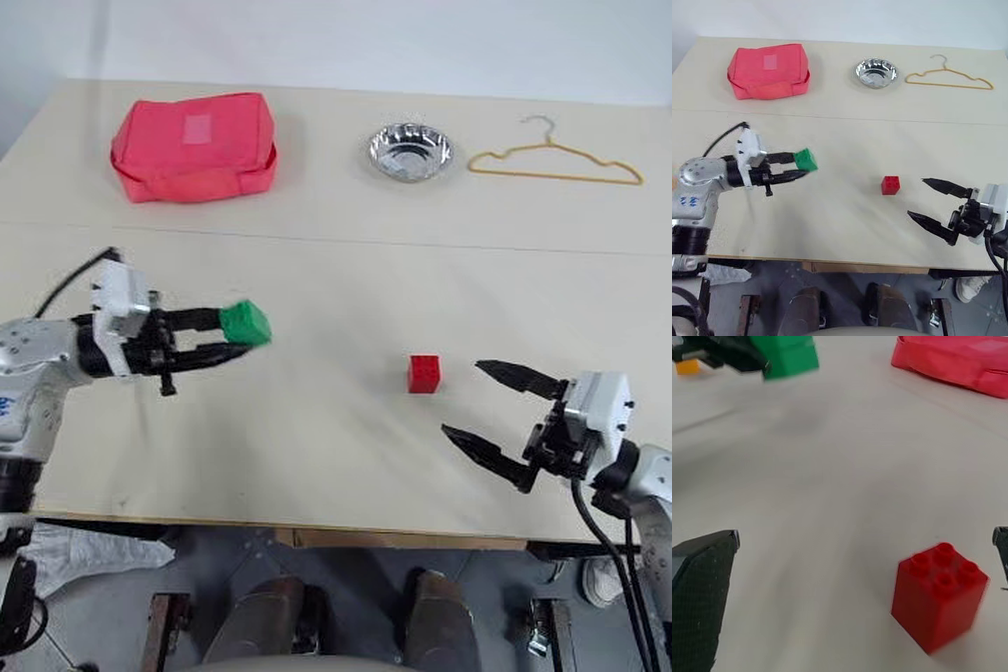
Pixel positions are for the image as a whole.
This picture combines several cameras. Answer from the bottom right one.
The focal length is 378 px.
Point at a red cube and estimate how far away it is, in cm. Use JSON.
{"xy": [941, 595], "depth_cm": 16.1}
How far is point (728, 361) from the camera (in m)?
0.333
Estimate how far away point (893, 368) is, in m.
0.598
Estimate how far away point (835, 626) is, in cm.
18.8
